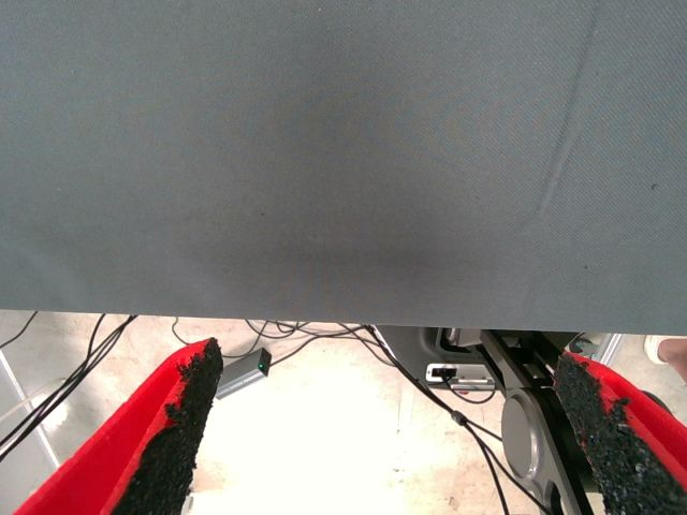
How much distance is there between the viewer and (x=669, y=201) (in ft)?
0.624

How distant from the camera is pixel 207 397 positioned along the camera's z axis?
89 millimetres

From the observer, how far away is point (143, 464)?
0.208ft

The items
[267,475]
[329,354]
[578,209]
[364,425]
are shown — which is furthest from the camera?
[267,475]

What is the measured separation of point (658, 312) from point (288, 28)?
23.1cm

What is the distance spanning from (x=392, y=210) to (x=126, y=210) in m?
0.123

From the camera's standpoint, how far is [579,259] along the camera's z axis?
20.6cm

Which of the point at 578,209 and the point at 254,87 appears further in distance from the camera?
the point at 578,209

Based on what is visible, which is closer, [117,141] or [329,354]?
[117,141]

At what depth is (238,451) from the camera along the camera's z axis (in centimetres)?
163.3

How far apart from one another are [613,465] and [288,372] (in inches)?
55.79

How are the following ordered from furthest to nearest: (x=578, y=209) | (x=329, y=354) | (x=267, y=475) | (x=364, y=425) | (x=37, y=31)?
(x=267, y=475) → (x=364, y=425) → (x=329, y=354) → (x=578, y=209) → (x=37, y=31)

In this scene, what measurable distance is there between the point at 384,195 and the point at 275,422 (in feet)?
5.008

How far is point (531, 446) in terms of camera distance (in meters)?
0.496

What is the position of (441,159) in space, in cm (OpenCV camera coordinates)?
(3.9, -4.4, 18.0)

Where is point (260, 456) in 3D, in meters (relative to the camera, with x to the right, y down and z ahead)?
(-0.359, 0.776, 1.651)

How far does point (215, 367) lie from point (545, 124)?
0.523 ft

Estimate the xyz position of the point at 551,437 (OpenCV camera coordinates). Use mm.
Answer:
(231, 203, 477)

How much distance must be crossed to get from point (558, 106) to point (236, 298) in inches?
6.83

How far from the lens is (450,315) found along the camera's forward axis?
223mm

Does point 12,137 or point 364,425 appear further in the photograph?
point 364,425

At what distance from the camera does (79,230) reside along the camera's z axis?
0.644 feet

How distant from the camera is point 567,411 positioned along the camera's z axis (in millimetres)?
93
